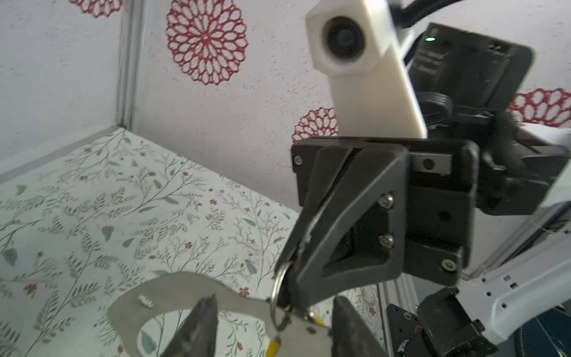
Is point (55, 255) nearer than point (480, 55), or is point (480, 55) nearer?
point (480, 55)

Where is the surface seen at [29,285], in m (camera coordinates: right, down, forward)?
(-0.335, 0.130, 0.347)

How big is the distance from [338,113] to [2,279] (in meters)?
0.462

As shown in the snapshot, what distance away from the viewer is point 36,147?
1.709 feet

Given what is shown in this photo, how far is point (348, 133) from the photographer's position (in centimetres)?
17.6

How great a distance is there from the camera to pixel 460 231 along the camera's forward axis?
0.146 meters

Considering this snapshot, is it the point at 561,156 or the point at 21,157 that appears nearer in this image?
the point at 561,156

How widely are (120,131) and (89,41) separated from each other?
20.4 cm

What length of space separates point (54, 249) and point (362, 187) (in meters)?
0.471

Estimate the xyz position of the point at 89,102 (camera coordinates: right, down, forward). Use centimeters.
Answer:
(-46.5, -16.9, 60.5)

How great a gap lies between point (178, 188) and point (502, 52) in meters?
0.570

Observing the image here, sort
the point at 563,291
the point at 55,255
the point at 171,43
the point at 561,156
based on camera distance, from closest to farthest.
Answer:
the point at 561,156, the point at 563,291, the point at 55,255, the point at 171,43

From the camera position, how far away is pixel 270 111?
2.180ft

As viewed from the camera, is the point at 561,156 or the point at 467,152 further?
the point at 561,156

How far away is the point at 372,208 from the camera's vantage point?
0.141 meters

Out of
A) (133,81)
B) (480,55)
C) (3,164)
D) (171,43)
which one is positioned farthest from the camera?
(133,81)

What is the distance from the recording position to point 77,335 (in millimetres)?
331

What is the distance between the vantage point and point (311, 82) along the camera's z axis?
2.024 ft

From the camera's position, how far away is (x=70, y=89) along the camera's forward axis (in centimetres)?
54.4

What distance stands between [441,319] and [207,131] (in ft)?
2.020

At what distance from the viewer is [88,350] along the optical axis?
0.325 metres

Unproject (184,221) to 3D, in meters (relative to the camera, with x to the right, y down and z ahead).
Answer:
(-0.200, 0.077, 0.527)

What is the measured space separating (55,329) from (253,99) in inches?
20.66
